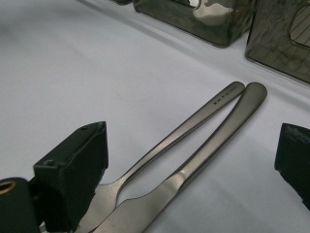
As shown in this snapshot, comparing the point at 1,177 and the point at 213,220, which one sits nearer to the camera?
the point at 213,220

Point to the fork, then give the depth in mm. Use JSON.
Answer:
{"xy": [168, 145], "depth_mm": 146}

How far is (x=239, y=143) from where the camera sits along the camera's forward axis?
142 mm

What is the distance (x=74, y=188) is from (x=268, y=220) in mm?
103

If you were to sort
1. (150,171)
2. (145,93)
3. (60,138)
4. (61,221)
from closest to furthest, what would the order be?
(61,221) < (150,171) < (60,138) < (145,93)

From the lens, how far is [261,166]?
5.09 inches

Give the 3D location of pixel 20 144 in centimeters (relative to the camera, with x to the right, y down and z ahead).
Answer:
(-9.9, 2.1, 16.1)

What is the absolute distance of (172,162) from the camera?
0.138 m

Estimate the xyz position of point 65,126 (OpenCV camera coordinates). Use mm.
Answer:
(-69, 8, 168)

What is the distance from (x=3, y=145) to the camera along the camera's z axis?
162 mm

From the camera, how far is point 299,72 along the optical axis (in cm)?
16.9

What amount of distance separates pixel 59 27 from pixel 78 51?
7.2cm

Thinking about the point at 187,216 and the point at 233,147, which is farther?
the point at 233,147

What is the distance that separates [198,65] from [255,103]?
68 millimetres

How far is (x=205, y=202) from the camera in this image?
0.120m

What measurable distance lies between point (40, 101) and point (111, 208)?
0.120m

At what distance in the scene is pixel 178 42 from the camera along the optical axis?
0.230 metres

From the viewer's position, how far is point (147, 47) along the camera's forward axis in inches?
8.96
